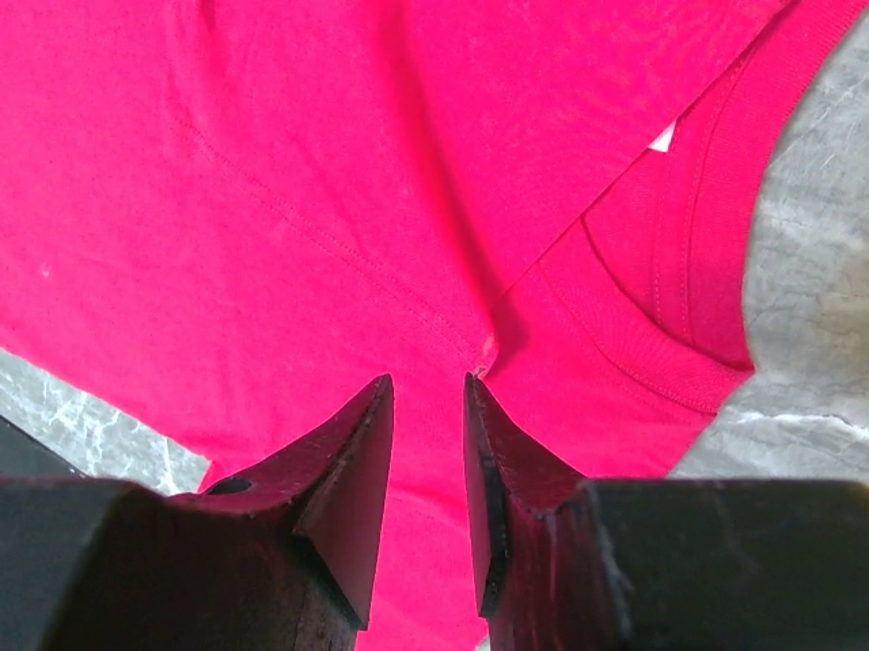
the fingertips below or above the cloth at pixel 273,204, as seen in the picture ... below
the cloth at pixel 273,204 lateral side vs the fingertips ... left
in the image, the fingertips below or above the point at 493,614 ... above
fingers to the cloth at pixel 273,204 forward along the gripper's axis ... 4 inches
